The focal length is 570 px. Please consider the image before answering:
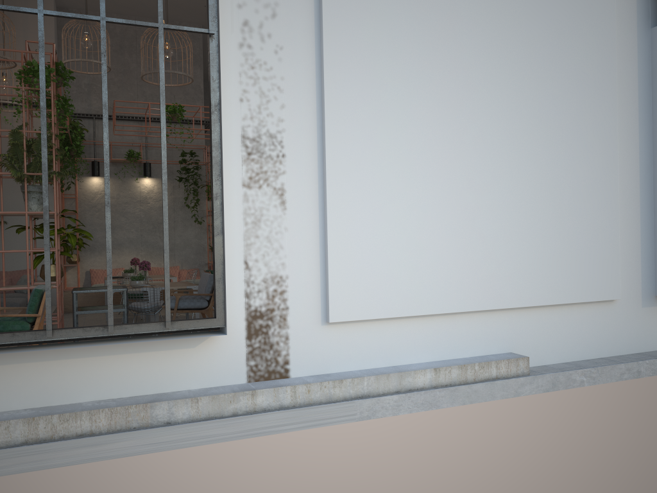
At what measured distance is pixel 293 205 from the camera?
18.2 ft

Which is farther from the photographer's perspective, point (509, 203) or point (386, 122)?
point (509, 203)

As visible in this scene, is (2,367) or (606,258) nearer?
(2,367)

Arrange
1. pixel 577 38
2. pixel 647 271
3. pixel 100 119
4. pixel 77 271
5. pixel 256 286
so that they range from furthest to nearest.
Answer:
pixel 100 119 → pixel 77 271 → pixel 647 271 → pixel 577 38 → pixel 256 286

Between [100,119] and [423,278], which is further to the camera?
[100,119]

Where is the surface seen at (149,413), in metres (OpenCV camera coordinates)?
(-1.50, 1.40, 4.76)

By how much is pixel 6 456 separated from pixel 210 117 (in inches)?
122

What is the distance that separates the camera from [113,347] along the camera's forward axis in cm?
492

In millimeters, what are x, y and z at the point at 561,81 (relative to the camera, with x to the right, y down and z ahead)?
(2747, -1946, 6702)

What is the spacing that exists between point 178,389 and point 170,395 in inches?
6.2

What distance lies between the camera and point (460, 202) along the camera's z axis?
20.2 ft

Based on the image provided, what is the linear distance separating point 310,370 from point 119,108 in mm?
11059

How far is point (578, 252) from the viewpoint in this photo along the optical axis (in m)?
6.80

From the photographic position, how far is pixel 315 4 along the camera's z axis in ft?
18.4

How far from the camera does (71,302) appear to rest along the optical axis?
13042mm

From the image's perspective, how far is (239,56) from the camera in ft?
17.5

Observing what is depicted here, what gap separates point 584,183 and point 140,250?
36.0 ft

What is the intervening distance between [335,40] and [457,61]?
143cm

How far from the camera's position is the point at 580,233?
6814mm

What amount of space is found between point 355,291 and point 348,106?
185 cm

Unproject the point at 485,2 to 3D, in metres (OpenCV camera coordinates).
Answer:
(1.74, -2.70, 6.29)

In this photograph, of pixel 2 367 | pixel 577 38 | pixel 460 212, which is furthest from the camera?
pixel 577 38

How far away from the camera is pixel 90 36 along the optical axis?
45.9ft
